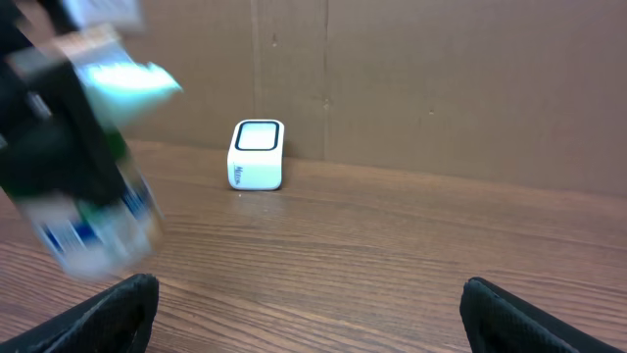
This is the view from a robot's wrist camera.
What width must the gripper clear to close on the small white box-shaped plastic scanner located at (x=256, y=151)? No need to be exact. Tell me briefly.

Best guess: 9 cm.

Distance of the small white box-shaped plastic scanner located at (x=256, y=151) from the lens? No need to be exact. Tell me briefly.

It's about 52 cm away.

